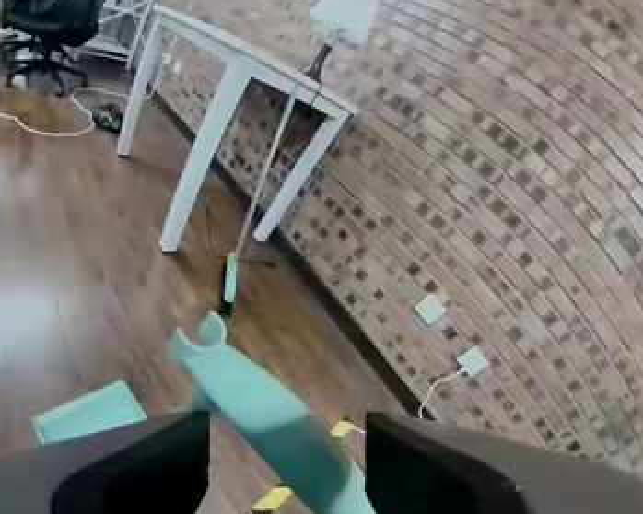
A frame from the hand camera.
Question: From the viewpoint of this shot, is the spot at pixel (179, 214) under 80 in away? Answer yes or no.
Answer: Yes.

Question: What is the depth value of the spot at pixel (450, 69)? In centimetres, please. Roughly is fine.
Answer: 87

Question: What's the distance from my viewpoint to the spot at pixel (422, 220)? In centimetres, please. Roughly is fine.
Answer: 101

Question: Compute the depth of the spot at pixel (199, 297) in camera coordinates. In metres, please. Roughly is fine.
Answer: 0.91

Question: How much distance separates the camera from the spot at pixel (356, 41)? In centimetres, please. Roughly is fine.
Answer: 81

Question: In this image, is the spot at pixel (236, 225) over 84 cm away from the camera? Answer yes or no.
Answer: Yes.

